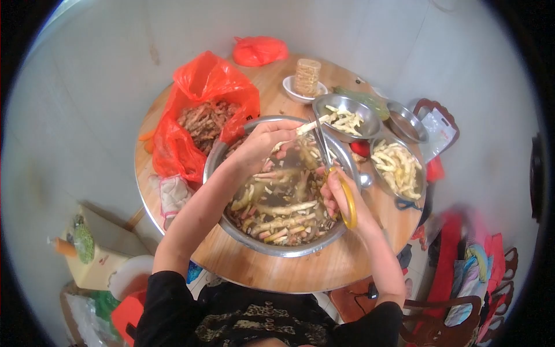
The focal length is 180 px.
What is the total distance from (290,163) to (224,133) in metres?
0.184

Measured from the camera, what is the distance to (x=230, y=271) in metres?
0.372

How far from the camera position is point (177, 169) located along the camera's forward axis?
1.437 feet

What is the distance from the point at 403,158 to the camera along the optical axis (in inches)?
17.56

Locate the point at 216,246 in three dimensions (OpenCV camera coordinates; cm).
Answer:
(-13.6, 17.0, 40.2)

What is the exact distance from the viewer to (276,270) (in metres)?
0.389

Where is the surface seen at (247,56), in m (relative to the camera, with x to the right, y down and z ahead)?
(-0.132, -0.658, 0.803)

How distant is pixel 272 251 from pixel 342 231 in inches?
5.98

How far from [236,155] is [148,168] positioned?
405mm

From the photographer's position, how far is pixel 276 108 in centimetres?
67.0

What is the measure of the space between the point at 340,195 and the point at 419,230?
154.2cm

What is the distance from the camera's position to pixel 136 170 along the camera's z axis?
1.610ft

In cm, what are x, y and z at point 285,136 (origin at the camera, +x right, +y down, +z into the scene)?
(2.4, -6.9, 30.1)

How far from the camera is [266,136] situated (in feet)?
0.943

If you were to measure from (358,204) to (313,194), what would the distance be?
0.454 feet

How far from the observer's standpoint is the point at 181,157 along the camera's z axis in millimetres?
443

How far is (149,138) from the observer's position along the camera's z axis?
0.497 metres

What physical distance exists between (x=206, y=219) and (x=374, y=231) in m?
0.306
